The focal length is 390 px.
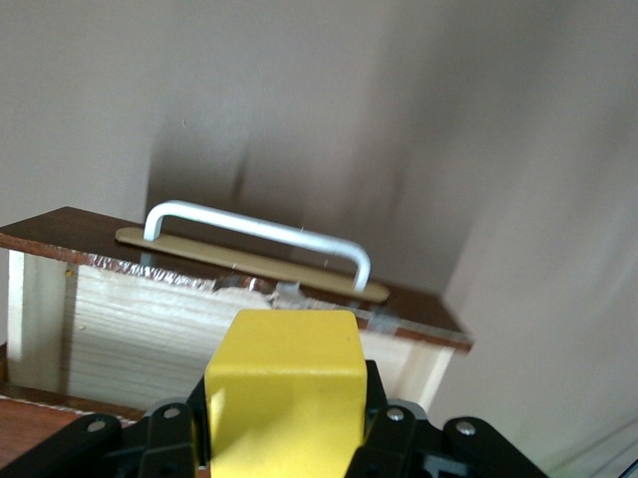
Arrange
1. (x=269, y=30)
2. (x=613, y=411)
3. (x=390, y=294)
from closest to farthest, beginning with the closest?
(x=390, y=294) < (x=269, y=30) < (x=613, y=411)

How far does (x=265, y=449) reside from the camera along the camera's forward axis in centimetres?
12.2

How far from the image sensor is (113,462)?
10.3 centimetres

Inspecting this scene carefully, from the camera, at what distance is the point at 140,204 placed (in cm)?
42.7

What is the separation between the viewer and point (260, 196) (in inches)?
16.75

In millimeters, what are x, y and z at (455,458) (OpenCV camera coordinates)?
(36, 58, 102)

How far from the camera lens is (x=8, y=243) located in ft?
0.80

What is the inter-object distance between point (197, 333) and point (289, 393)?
23.9cm

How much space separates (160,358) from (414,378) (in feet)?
0.73

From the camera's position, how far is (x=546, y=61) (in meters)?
0.38

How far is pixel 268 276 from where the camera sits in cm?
27.3

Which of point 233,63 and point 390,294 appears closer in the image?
point 390,294

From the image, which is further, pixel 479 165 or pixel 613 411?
pixel 613 411

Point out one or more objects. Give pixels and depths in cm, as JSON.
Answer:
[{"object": "handle", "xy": [261, 228], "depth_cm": 27.4}, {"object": "yellow block", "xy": [284, 393], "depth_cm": 11.9}]

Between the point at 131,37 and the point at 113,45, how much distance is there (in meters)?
0.02

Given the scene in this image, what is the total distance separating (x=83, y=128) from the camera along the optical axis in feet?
1.31

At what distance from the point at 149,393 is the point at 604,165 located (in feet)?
1.71

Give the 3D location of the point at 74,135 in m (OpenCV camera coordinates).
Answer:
(-0.260, -0.110, 0.402)
